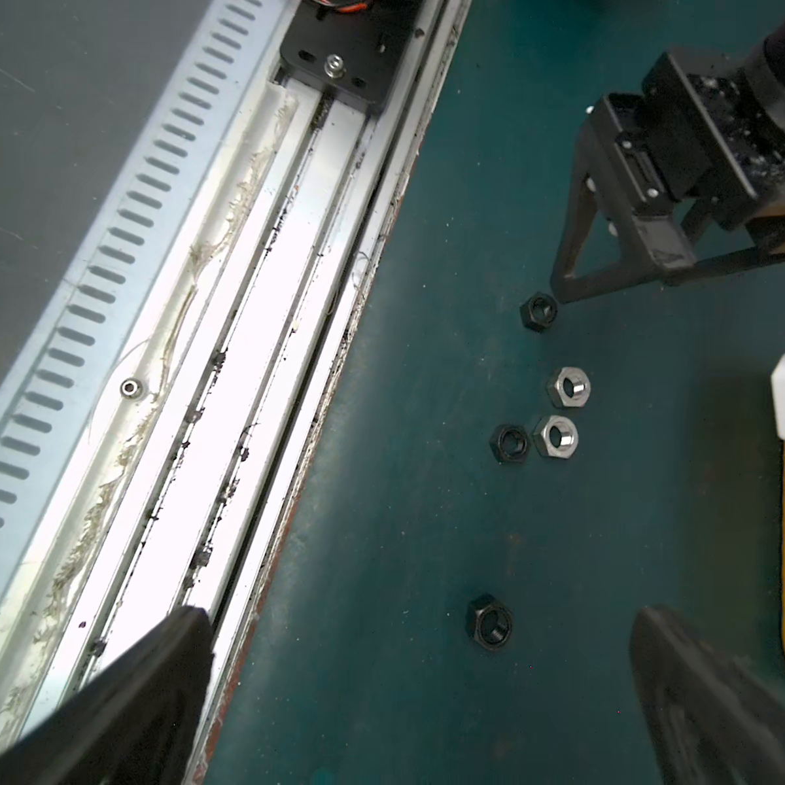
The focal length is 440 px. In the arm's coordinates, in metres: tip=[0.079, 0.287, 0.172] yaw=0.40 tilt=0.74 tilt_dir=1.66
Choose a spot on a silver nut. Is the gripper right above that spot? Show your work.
Silver nut: pixel (568, 385)
Where the gripper would land: (338, 549)
Error right in the image: about 0.148 m
Error up in the image: about 0.097 m
Image right, in the arm's axes = (cos(yaw), sin(yaw)) = (cos(0.40), sin(0.40)) = (0.921, 0.389)
Image up, in the arm's axes = (-sin(yaw), cos(yaw)) = (-0.389, 0.921)
Move = error right * image right + error up * image up = 0.148 * (0.921, 0.389) + 0.097 * (-0.389, 0.921) = (0.099, 0.147) m
Target = tip + move = (0.079, 0.287) + (0.099, 0.147) = (0.178, 0.434) m
Distance to move = sqrt(0.099^2 + 0.147^2) = 0.177 m
Lined up (within 0.02 m)? 0.177 >= 0.02, so no
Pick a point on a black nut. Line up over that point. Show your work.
Black nut: pixel (490, 619)
Where the gripper would land: (338, 549)
Error right in the image: about 0.088 m
Error up in the image: about -0.037 m
Image right, in the arm's axes = (cos(yaw), sin(yaw)) = (cos(0.40), sin(0.40)) = (0.921, 0.389)
Image up, in the arm's axes = (-sin(yaw), cos(yaw)) = (-0.389, 0.921)
Move = error right * image right + error up * image up = 0.088 * (0.921, 0.389) + (-0.037) * (-0.389, 0.921) = (0.095, 0.000) m
Target = tip + move = (0.079, 0.287) + (0.095, 0.000) = (0.174, 0.287) m
Distance to move = sqrt(0.095^2 + 0.000^2) = 0.095 m
Lined up before the move (within 0.02 m)? 0.095 >= 0.02, so no
